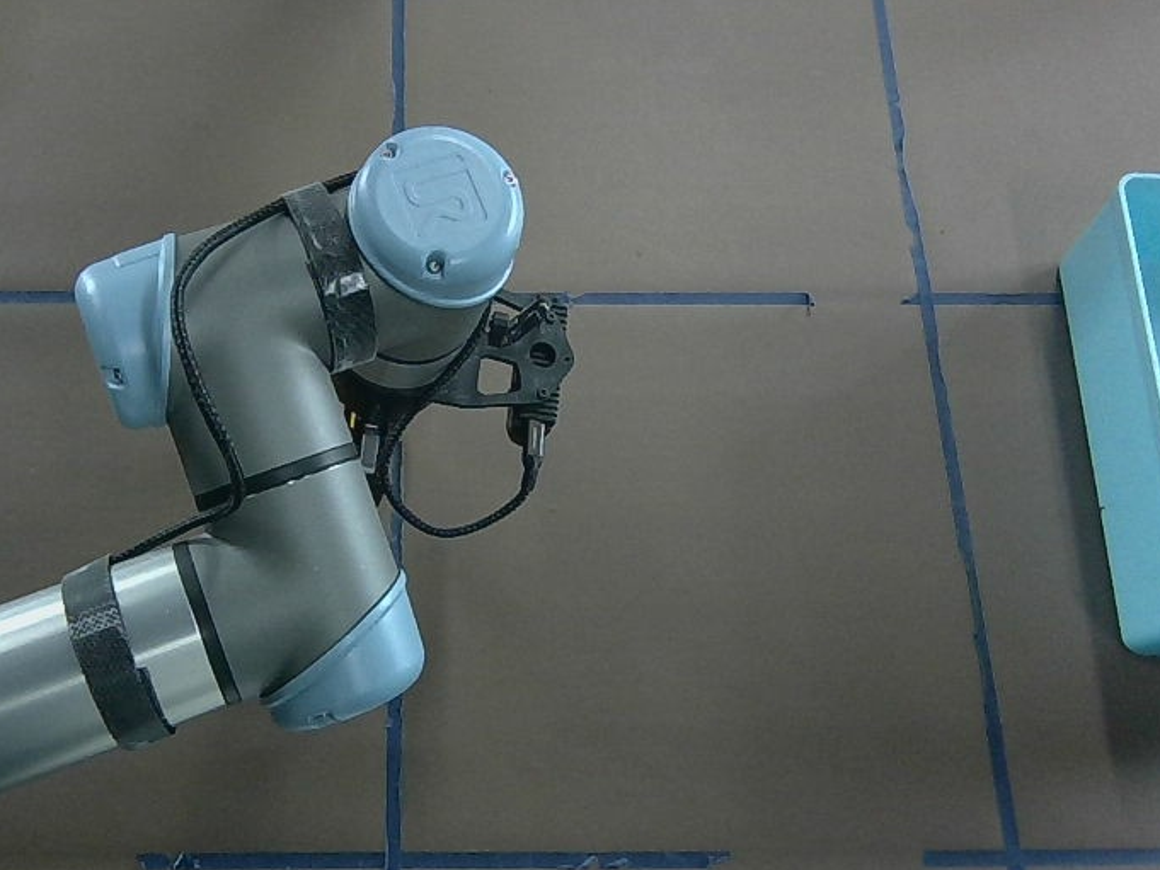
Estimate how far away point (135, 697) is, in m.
0.484
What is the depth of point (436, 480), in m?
0.852
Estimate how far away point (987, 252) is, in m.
0.922
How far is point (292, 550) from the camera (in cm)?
49.7
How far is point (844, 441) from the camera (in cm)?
86.3
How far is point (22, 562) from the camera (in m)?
0.823
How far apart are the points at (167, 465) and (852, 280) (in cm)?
53.1
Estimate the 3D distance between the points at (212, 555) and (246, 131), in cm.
53.6
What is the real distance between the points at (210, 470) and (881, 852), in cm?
52.7
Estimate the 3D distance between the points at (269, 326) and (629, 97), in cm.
56.9
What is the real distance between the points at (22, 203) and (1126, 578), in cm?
84.2
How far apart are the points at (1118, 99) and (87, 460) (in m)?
0.868
